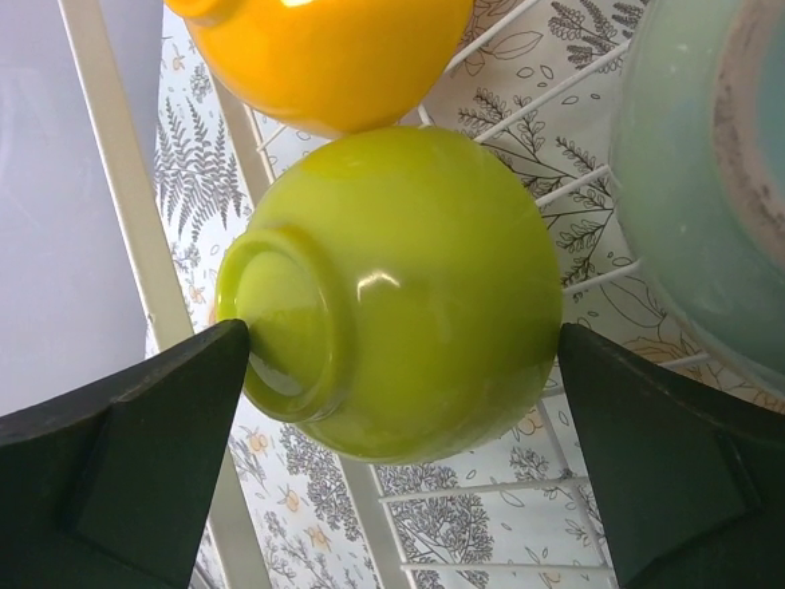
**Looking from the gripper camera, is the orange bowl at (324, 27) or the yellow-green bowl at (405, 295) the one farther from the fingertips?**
orange bowl

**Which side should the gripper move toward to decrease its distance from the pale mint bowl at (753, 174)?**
right

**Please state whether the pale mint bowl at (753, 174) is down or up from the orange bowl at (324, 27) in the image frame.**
down

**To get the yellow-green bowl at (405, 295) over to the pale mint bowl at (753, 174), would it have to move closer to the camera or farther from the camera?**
closer

